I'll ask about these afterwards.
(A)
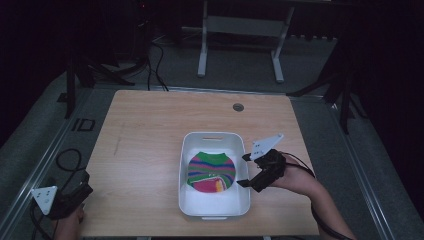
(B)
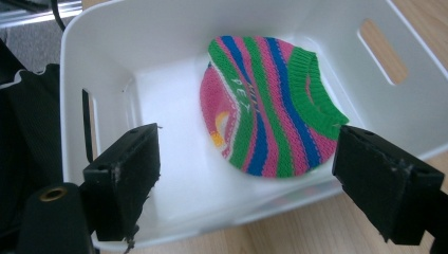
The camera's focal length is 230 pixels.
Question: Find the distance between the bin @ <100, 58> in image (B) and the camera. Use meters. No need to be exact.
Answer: About 0.23 m.

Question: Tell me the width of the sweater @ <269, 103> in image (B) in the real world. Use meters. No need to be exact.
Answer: About 0.15 m.

